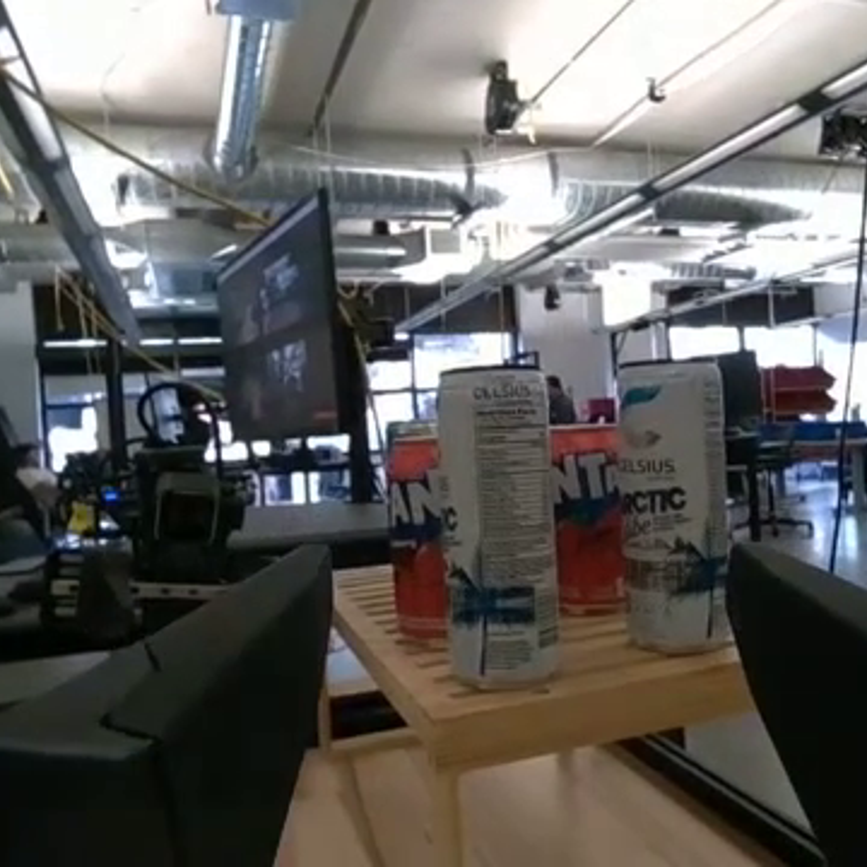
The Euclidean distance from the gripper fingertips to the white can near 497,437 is 264 mm.
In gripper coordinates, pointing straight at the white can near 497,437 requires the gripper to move down.
